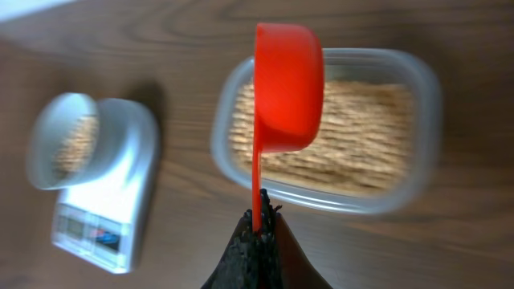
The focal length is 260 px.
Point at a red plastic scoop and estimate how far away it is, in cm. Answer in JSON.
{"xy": [287, 73], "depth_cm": 10.6}
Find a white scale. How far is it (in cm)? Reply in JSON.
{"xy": [102, 205], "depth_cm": 34.3}
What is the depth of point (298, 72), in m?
0.107
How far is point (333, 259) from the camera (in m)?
0.234
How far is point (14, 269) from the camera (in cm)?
43.1
